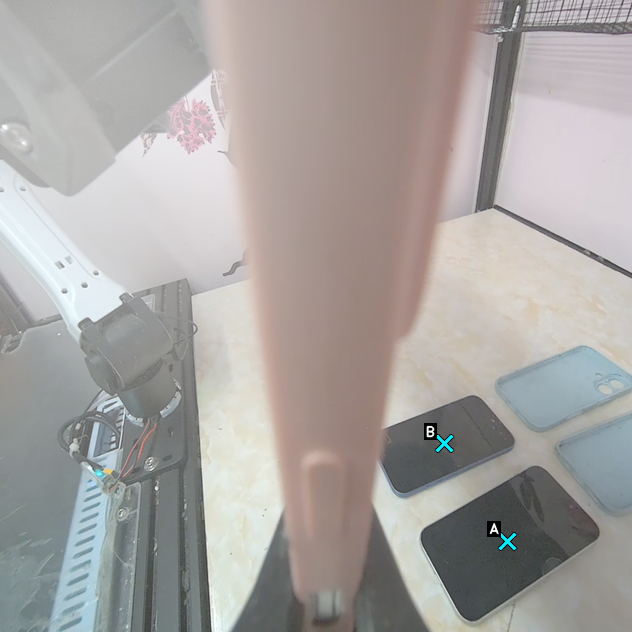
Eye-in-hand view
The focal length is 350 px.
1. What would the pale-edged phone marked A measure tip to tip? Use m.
0.145 metres
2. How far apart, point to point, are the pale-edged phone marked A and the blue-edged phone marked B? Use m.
0.097 metres
